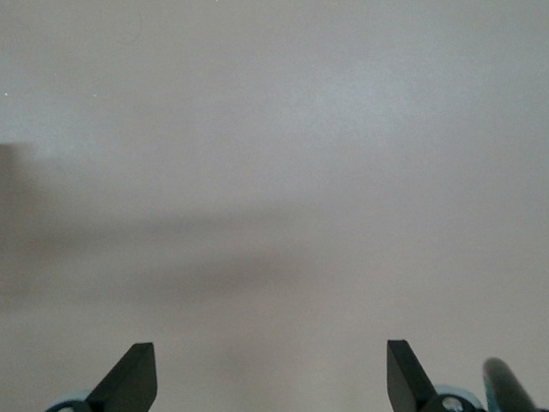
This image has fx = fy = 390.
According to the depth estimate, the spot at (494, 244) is 618 millimetres from the camera.
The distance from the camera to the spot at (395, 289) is 641 millimetres.
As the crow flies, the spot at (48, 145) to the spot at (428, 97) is 606 millimetres.
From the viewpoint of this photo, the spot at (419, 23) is 578 millimetres away.
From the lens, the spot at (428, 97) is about 593 millimetres away.
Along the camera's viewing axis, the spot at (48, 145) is 646 millimetres out.
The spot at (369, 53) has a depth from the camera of 590 millimetres.
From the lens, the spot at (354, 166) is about 616 millimetres away.
